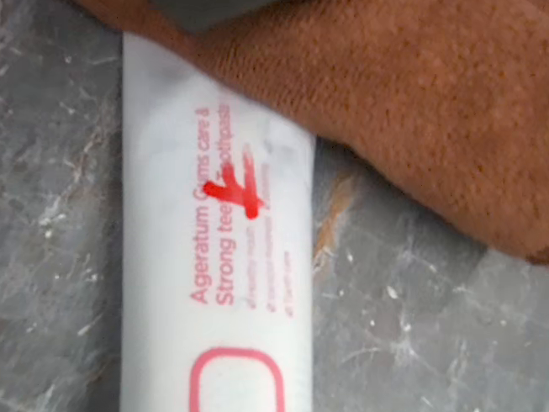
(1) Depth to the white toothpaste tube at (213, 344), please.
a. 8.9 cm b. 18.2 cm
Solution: a.
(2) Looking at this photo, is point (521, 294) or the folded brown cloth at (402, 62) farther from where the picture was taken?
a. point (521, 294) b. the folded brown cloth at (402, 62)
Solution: a.
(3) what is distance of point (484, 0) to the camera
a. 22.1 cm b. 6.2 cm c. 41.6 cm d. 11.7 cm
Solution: d.
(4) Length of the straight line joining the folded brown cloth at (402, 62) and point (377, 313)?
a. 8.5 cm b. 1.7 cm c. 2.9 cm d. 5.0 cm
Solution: d.
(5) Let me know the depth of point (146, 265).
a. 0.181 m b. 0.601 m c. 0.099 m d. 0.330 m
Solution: c.
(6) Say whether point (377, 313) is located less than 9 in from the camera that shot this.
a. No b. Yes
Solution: b.
